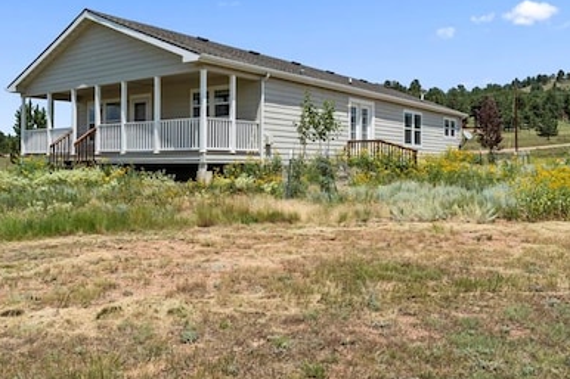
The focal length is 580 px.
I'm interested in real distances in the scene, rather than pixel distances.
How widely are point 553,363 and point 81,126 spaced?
21120 mm

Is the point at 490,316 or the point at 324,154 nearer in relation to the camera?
the point at 490,316

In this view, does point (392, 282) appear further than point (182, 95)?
No

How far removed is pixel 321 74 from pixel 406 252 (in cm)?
1692

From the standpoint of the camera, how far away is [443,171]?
1416cm

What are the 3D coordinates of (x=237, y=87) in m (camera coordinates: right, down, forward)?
(-1.52, -3.21, 18.15)

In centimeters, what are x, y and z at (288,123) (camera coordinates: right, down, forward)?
(10, -215, 1877)

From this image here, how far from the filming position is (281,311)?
458cm

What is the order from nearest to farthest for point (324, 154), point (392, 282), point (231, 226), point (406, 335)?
point (406, 335) → point (392, 282) → point (231, 226) → point (324, 154)

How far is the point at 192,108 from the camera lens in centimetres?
1917

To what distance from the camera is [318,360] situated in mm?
3603

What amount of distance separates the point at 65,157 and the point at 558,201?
14.6m

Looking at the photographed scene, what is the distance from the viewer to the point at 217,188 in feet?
43.7

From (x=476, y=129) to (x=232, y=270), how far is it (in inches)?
1265

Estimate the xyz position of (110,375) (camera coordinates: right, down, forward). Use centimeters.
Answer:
(-100, 105, 331)

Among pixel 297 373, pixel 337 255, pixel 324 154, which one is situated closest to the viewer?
pixel 297 373

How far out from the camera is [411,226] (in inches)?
353

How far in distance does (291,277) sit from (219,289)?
758mm

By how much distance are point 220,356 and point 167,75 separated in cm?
1455

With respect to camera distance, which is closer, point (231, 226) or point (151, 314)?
point (151, 314)

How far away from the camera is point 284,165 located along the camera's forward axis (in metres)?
15.2

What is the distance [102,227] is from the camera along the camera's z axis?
347 inches

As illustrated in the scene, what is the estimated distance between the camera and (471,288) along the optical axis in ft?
17.4
